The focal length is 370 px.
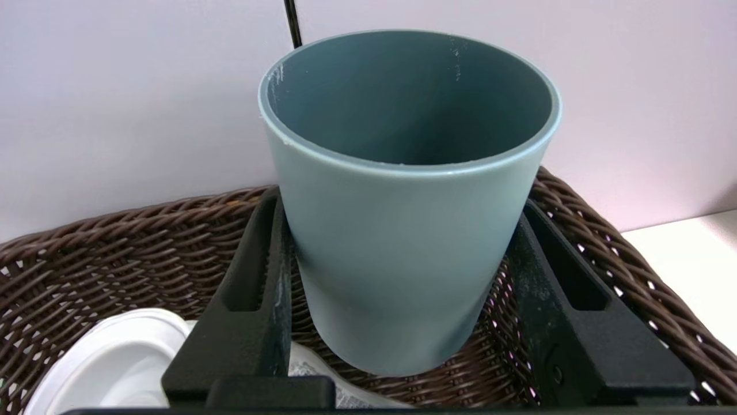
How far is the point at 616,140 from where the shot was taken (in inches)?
9.01

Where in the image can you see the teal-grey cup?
(403, 230)

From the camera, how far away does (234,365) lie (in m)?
0.070

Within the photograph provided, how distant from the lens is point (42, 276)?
0.588 feet

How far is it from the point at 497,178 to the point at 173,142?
0.154 m

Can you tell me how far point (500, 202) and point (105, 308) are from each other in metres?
0.216

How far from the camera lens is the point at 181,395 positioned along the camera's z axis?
0.218 feet

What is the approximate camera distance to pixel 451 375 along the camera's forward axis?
0.212 metres

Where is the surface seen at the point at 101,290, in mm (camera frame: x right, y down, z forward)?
(-141, 42, 193)

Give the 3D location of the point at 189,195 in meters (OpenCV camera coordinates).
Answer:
(-0.093, -0.008, 0.192)

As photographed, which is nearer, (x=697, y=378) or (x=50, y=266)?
(x=697, y=378)

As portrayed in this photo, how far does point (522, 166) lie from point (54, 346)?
0.773 ft

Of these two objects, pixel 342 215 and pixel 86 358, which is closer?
pixel 342 215

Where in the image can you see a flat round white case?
(109, 363)

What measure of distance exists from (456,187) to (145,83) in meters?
0.144

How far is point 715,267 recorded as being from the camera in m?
0.264

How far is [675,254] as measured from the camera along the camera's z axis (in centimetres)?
27.5

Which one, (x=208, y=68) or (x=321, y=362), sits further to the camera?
(x=321, y=362)

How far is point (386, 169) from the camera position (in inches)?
2.66
